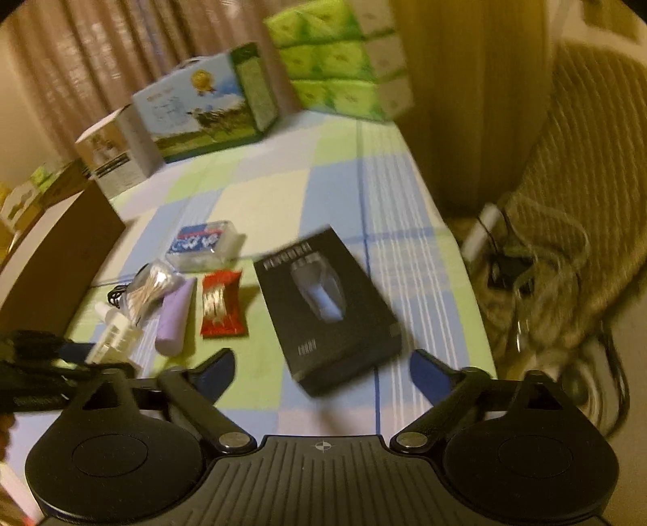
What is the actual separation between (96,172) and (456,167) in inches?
35.68

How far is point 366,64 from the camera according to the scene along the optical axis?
1.278 feet

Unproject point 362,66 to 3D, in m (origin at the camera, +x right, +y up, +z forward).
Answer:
(0.063, 0.343, 0.398)

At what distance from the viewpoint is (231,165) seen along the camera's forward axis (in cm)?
50.0

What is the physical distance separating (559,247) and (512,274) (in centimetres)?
14.8

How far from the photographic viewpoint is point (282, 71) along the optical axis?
56.0cm

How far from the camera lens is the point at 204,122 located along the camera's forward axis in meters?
0.51

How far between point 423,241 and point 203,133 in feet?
1.63

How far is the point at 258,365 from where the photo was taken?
242 millimetres

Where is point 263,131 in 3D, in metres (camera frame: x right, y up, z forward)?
(-0.119, 0.294, 0.542)

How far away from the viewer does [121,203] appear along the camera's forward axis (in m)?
0.55

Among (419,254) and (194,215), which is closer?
(419,254)

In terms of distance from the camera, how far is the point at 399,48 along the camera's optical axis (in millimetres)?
393

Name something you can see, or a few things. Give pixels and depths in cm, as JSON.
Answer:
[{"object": "black box", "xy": [328, 304], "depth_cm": 21.3}]

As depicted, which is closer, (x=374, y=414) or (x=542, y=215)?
(x=374, y=414)

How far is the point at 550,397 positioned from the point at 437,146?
741mm

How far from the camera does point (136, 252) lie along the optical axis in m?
0.41

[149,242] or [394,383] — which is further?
[149,242]
